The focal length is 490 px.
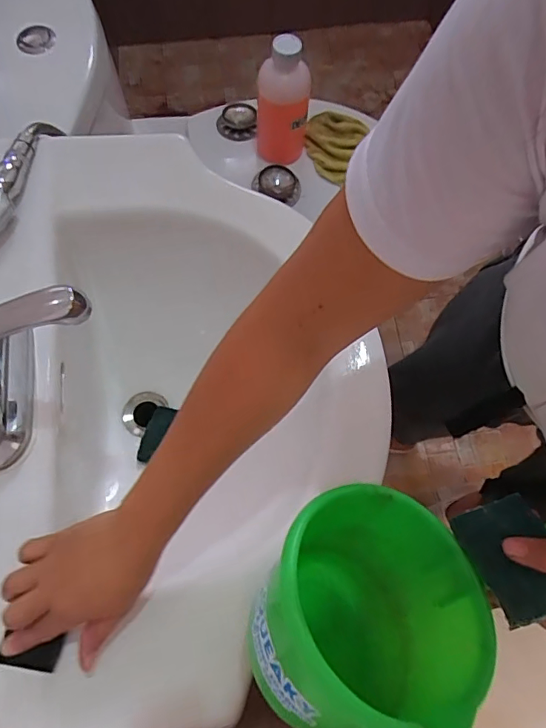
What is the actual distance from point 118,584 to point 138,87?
5.258 feet

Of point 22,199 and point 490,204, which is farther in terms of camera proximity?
point 22,199

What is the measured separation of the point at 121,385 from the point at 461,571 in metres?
0.473

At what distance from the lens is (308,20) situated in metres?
1.463

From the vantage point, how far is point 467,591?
328 millimetres

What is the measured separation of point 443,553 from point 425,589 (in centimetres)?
3.8

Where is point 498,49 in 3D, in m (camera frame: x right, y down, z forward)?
(0.079, -0.110, 0.165)

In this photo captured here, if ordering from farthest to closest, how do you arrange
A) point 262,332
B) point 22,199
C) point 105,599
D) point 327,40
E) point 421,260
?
1. point 327,40
2. point 22,199
3. point 105,599
4. point 262,332
5. point 421,260

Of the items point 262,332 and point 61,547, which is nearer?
point 262,332

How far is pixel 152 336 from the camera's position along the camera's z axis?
0.642 meters

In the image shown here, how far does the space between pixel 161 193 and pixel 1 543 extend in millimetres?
394

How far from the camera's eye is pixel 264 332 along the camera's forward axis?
0.342 m

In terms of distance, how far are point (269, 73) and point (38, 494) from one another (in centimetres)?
72.7

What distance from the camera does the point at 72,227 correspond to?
21.88 inches

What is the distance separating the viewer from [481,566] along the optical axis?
328mm

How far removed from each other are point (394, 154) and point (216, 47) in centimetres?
169.9

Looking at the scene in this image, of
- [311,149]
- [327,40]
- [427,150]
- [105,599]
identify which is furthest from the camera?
[327,40]

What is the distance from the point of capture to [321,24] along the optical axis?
1.528 meters

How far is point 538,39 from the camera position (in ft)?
0.507

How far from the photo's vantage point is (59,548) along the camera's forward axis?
397 millimetres

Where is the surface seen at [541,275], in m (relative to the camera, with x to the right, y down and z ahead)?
(0.122, -0.040, 0.218)

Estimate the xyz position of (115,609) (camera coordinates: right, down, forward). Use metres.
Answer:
(-0.126, 0.196, 0.402)
